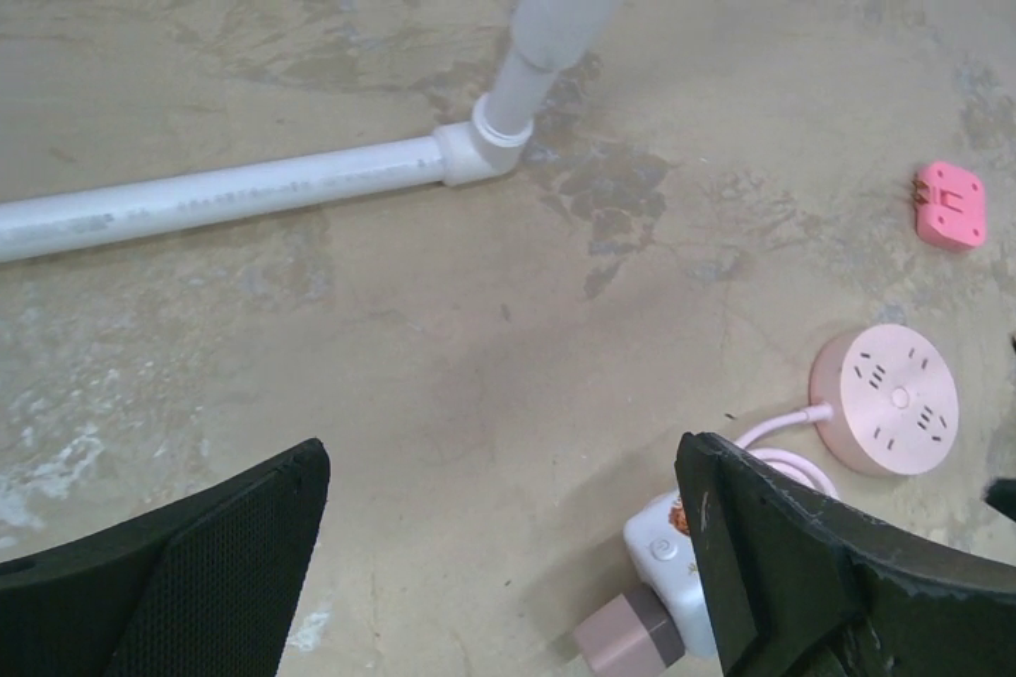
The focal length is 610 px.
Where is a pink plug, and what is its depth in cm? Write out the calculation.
Pixel: (948, 190)
Edge pixels: (948, 164), (952, 250)
Apparent size = √((952 − 948)² + (250 − 164)²) = 86 px
True size ≈ 7.0 cm
Distance from the camera = focal length × true size ÷ apparent size = 610 × 7.0 ÷ 86 = 49.7 cm
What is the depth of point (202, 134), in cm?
32.4
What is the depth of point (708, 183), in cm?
42.0
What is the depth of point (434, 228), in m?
0.35
